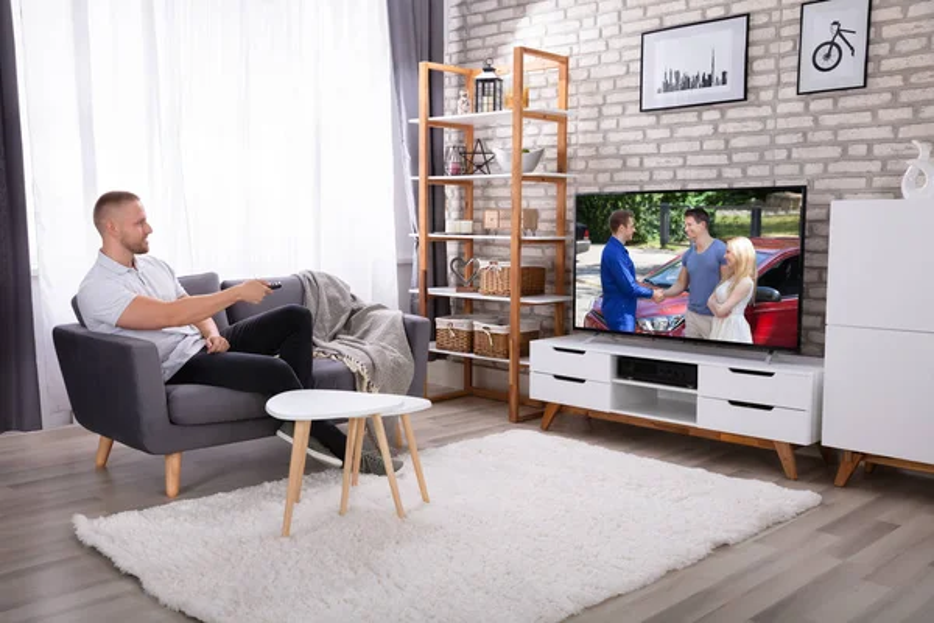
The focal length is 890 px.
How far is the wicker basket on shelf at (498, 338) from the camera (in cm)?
484.0
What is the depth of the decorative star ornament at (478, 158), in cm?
517.6
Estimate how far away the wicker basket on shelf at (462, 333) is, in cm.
502.7
